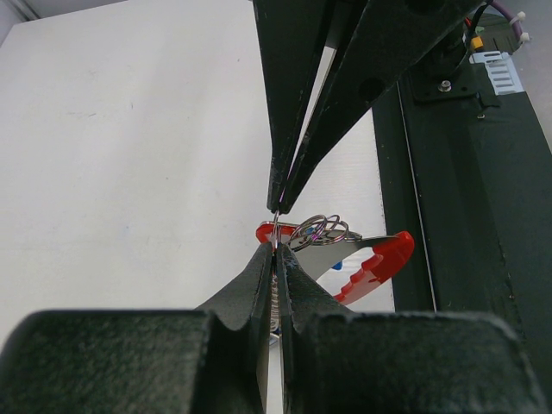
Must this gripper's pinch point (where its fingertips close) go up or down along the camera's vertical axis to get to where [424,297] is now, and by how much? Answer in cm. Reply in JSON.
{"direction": "down", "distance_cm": 6.1}

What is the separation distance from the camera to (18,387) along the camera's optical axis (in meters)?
0.030

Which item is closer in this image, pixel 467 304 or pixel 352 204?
pixel 467 304

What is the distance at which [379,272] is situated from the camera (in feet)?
0.689

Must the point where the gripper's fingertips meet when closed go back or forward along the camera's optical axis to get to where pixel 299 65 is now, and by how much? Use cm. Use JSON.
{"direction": "back", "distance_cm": 4.6}

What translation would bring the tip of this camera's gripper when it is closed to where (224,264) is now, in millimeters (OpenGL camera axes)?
(-55, -38, -210)

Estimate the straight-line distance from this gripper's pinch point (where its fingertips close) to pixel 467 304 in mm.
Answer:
230

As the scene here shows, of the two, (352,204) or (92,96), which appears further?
(92,96)

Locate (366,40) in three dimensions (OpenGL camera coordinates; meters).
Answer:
(0.024, 0.047, -0.091)

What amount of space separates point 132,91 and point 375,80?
1.681 ft

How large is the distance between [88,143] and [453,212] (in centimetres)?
48.8

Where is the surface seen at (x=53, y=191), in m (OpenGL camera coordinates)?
(-0.308, 0.028, -0.461)

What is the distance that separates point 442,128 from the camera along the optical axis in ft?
1.232

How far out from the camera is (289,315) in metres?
0.073

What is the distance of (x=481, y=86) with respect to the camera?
0.388m

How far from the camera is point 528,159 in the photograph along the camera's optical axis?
337mm

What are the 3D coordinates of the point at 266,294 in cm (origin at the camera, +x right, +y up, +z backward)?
(-0.3, -2.2, -9.0)

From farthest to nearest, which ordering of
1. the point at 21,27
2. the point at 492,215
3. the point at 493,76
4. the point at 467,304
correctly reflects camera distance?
1. the point at 21,27
2. the point at 493,76
3. the point at 492,215
4. the point at 467,304

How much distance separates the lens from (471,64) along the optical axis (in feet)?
1.330

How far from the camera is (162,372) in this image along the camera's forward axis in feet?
0.101

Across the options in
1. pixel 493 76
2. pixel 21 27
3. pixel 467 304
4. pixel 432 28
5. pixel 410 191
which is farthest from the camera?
pixel 21 27

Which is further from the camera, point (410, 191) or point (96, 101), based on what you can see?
point (96, 101)

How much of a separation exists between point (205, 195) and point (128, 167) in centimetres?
12.9

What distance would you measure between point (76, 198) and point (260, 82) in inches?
11.56

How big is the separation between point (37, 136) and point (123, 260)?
11.61 inches

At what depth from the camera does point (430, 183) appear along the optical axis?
13.83 inches

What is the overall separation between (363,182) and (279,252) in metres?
0.258
